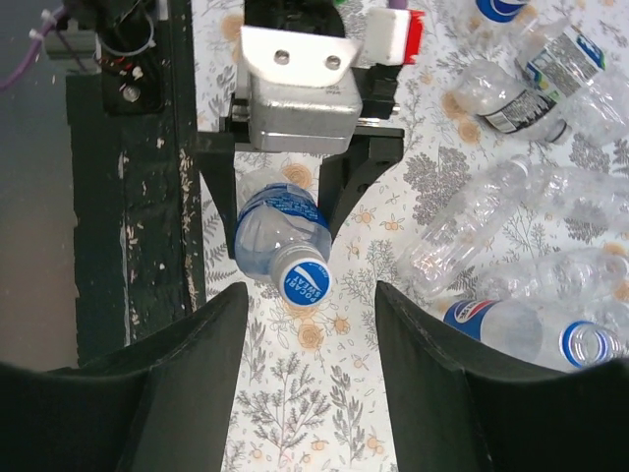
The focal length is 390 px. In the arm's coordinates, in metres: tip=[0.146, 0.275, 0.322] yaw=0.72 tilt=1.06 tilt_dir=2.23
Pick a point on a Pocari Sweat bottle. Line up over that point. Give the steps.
Pocari Sweat bottle: pixel (282, 245)
Spot straight below the gripper: (300, 296)
Offset right in the image ≈ -0.009 m
Offset up in the image ≈ 0.031 m
Image right, in the arm's axes = (cos(yaw), sin(yaw)) = (cos(0.72), sin(0.72)) = (0.752, 0.659)
Image up, in the arm's axes = (-sin(yaw), cos(yaw)) = (-0.659, 0.752)
Move = offset right · image right + offset up · image up = -0.009 · (0.752, 0.659) + 0.031 · (-0.659, 0.752) = (-0.027, 0.017) m
Target = tip + move = (0.146, 0.275) + (-0.027, 0.017) = (0.119, 0.292) m
Distance to move = √((-0.027)² + 0.017²) = 0.032 m
Lined up to begin with (within 0.02 m)? 0.032 ≥ 0.02, so no
